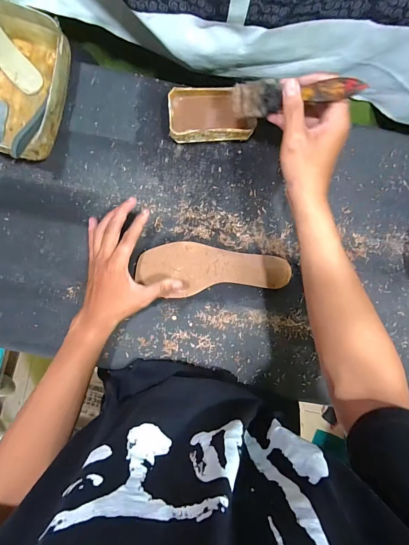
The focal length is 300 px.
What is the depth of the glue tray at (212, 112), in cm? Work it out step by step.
Edges: (168, 123), (256, 120)
True span parallel to the image plane ~ 13.2 cm
Span in the image = sqrt((256 - 168)**2 + (123 - 120)**2) = 88 px
Distance from the camera = focal length * true span / span in the image = 300 * 13.2 / 88 = 45.0 cm
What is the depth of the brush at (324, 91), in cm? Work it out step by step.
Edges: (232, 103), (365, 83)
True span parallel to the image plane ~ 15.4 cm
Span in the image = sqrt((365 - 232)**2 + (103 - 83)**2) = 134 px
Distance from the camera = focal length * true span / span in the image = 300 * 15.4 / 134 = 34.5 cm
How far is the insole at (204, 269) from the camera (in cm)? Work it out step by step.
Edges: (135, 278), (289, 263)
True span parallel to the image plane ~ 24.6 cm
Span in the image = sqrt((289 - 135)**2 + (278 - 263)**2) = 155 px
Distance from the camera = focal length * true span / span in the image = 300 * 24.6 / 155 = 47.6 cm
